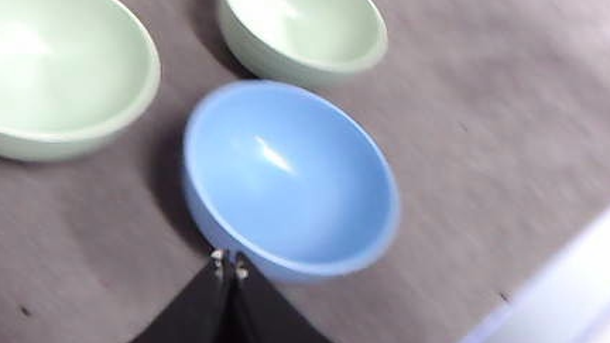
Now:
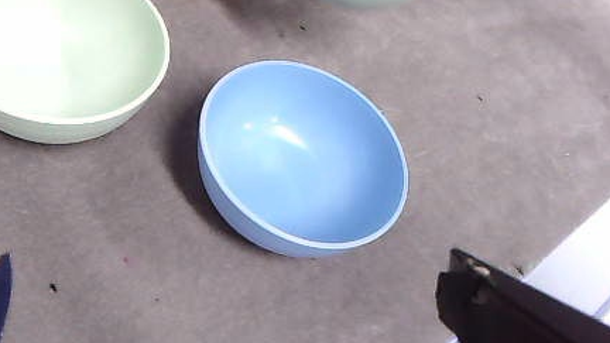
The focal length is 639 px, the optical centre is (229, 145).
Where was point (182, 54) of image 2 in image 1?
[169, 76]
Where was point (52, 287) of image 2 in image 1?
[24, 311]
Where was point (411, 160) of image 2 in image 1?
[399, 183]
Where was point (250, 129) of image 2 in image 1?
[236, 151]
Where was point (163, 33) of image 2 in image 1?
[150, 52]
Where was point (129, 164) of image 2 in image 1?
[110, 184]
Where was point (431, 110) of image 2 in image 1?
[417, 138]
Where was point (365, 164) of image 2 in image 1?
[352, 188]
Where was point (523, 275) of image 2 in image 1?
[511, 306]
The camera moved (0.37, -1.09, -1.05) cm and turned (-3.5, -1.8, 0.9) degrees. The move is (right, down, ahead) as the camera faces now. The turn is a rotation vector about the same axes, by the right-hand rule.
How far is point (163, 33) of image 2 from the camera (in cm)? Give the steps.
In image 1: (150, 52)
Lens distortion: small
Without the rotation = (150, 52) rotated by (3.5, 1.8, -0.9) degrees = (168, 13)
Disparity in y = 13 - 33 = -20 px
Pixels from centre = 13 - 145 = -132 px
Depth = (focal length * move down - pixels from centre * move ahead) / disparity = (639 * (-1.09) - (-132) * (-1.05)) / (-20) = (-696.51 - 138.6) / (-20) = -835.11 / (-20) = 41.8 cm
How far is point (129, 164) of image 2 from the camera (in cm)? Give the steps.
In image 1: (110, 184)
Lens distortion: small
Without the rotation = (110, 184) rotated by (3.5, 1.8, -0.9) degrees = (131, 147)
Disparity in y = 147 - 164 = -17 px
Pixels from centre = 147 - 145 = 2 px
Depth = (focal length * move down - pixels from centre * move ahead) / disparity = (639 * (-1.09) - 2 * (-1.05)) / (-17) = (-696.51 - (-2.1)) / (-17) = -694.41 / (-17) = 40.8 cm
